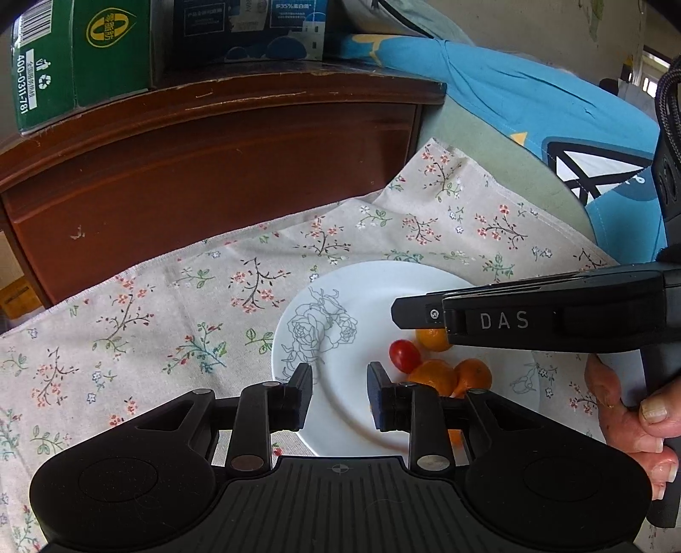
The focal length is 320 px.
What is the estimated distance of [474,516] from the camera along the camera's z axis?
0.139ft

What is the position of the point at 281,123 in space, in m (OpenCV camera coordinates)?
(-0.053, -0.152, 0.251)

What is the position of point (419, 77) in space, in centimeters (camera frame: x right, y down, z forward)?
(9.0, -24.5, 29.3)

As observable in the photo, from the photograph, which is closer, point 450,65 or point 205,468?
point 205,468

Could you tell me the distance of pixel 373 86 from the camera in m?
0.259

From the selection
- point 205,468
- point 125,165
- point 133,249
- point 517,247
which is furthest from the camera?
point 517,247

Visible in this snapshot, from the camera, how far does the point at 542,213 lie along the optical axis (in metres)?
0.256

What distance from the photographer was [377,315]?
258 millimetres

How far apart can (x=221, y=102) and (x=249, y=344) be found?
0.186m

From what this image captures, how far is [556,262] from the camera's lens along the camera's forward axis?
10.51 inches

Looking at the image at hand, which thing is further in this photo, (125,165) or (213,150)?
(213,150)

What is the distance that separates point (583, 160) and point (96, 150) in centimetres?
40.8

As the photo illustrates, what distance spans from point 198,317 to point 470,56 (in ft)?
1.265

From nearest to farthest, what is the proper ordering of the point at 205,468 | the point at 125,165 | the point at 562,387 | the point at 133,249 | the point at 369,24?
the point at 205,468 < the point at 125,165 < the point at 562,387 < the point at 133,249 < the point at 369,24

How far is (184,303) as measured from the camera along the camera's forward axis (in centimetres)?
24.3

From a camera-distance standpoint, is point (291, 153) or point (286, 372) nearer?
point (286, 372)

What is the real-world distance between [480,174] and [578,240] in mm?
127

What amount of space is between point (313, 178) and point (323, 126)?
0.058 meters

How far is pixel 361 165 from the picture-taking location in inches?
13.42

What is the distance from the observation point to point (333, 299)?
0.842 ft

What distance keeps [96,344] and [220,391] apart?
120 millimetres

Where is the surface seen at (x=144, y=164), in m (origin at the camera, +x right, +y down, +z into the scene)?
(-0.156, -0.103, 0.203)

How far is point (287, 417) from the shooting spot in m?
0.106
